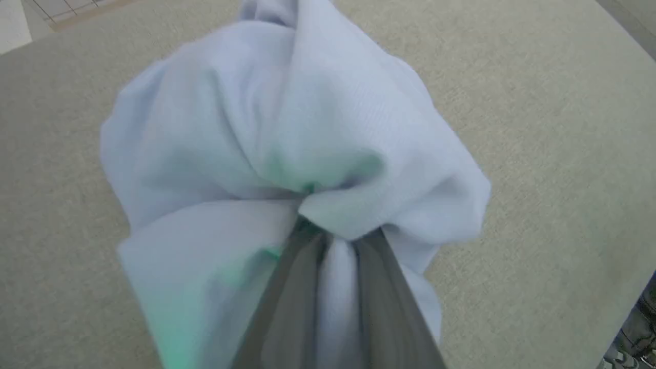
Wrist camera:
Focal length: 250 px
Out of the spot at pixel x=518, y=290 and the spot at pixel x=580, y=199, which one is the farther away?
spot at pixel x=580, y=199
Out of the spot at pixel x=468, y=85 and the spot at pixel x=90, y=223, which one is the farther away?
spot at pixel x=468, y=85
Out of the spot at pixel x=481, y=110 and the spot at pixel x=493, y=213, which one is the farther away?
spot at pixel x=481, y=110
The spot at pixel x=549, y=51 closer than 52 centimeters to the lens? Return a boolean.
True
Distance between the spot at pixel x=90, y=223 and the spot at pixel x=481, y=110 please
Report lengths in centimeters. No need to be exact. Number only.
30
Tell me the distance between the spot at pixel x=580, y=199 and the spot at pixel x=468, y=85. Report lengths in centimeters. No need to be exact. Number only.
14
